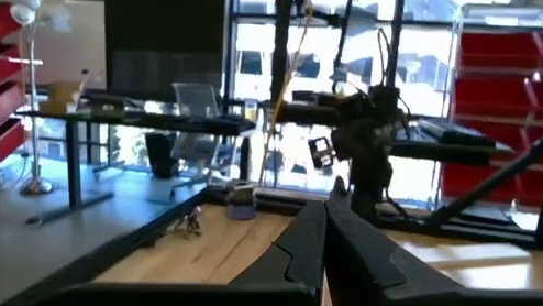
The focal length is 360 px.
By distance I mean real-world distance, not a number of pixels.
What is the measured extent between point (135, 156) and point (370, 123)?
3.668 meters

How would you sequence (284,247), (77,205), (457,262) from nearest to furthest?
(284,247) → (457,262) → (77,205)

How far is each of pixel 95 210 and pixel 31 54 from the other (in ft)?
4.801

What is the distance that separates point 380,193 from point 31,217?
3.008 m

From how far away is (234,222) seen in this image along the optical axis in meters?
0.738

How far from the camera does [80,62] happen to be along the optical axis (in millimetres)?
3367

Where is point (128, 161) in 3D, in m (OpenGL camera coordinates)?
(-1.562, -0.092, -3.984)

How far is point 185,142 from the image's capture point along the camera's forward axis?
360.4 cm

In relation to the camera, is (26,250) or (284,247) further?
(26,250)

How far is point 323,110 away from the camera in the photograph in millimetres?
1126

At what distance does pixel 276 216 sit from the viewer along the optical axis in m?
0.776

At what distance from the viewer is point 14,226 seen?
2.748 metres

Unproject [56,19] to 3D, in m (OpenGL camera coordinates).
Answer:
(-1.817, 1.132, -3.112)

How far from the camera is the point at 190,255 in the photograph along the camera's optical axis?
0.605m

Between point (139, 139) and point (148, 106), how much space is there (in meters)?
1.379

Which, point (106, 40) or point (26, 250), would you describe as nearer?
point (26, 250)

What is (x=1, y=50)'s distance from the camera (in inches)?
126.59

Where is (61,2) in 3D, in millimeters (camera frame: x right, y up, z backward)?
(-1803, 1289, -3151)

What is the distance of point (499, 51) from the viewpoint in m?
2.254

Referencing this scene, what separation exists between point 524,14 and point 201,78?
244.4 centimetres

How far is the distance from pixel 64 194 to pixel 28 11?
163.4cm

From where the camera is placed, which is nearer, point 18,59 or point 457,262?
point 457,262

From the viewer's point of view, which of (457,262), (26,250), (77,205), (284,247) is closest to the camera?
(284,247)
